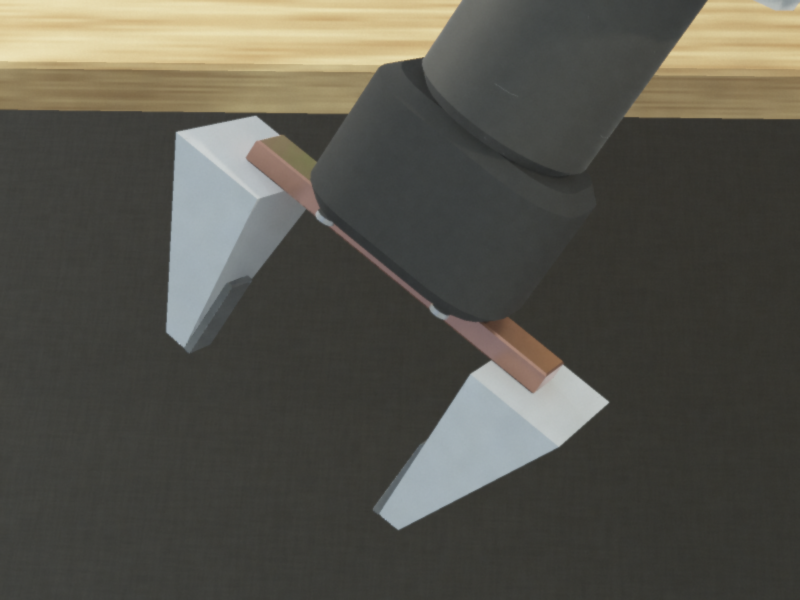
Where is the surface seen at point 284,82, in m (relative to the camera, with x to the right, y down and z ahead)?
(-0.045, -0.085, 0.694)

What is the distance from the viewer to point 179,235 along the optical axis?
42.2 centimetres

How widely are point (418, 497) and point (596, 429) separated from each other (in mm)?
974

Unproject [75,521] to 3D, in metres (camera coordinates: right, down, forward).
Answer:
(-0.248, 0.169, 1.355)

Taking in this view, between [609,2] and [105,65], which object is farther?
[105,65]

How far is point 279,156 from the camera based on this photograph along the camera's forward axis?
0.416 meters

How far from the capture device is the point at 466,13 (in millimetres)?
383

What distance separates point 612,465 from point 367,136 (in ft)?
3.269

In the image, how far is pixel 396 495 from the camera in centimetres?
42.0

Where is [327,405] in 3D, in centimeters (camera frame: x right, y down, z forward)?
(-5.7, 8.3, 140.1)

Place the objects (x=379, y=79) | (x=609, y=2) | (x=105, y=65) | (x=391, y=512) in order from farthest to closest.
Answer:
1. (x=105, y=65)
2. (x=391, y=512)
3. (x=379, y=79)
4. (x=609, y=2)

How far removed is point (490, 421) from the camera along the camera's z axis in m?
0.395

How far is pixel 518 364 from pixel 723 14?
0.330 metres

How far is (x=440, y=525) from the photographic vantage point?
133.9 cm

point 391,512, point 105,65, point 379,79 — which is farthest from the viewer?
point 105,65

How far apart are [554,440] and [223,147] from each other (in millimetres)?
105

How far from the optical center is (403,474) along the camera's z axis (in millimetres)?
421

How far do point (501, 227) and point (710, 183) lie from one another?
3.758 ft

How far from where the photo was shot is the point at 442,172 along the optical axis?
385 millimetres

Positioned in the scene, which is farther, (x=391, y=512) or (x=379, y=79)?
(x=391, y=512)

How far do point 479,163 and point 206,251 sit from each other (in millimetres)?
76

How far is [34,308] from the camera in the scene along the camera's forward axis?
1.464 m
